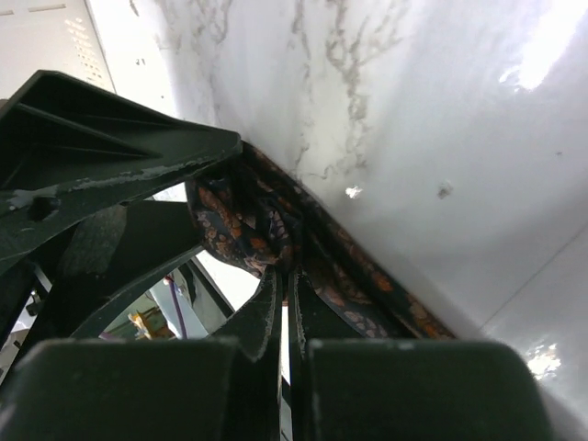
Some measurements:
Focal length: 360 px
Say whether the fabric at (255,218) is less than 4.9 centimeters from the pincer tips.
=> yes
